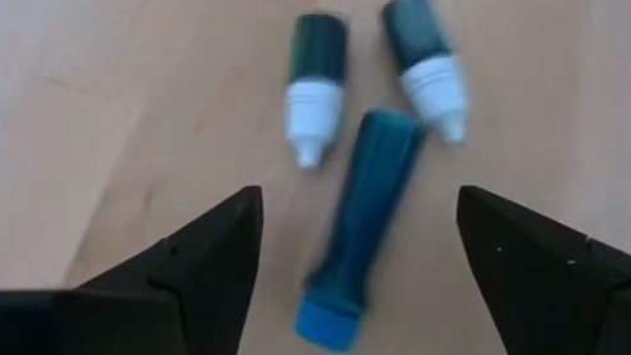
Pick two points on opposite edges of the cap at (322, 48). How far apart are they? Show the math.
Physical size ~ 1.7 cm
Edge pixels: (291, 47), (346, 49)
Apparent size = sqrt((346 - 291)**2 + (49 - 47)**2) = 55 px
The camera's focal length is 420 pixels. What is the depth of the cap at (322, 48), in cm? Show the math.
Distance from the camera = focal length * physical size / apparent size = 420 * 1.7 / 55 = 13.0 cm
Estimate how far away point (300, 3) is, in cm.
15.6
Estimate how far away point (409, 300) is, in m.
0.12
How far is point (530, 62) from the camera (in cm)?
14.1
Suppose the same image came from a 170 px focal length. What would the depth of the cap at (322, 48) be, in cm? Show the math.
Distance from the camera = focal length * physical size / apparent size = 170 * 1.7 / 55 = 5.3 cm
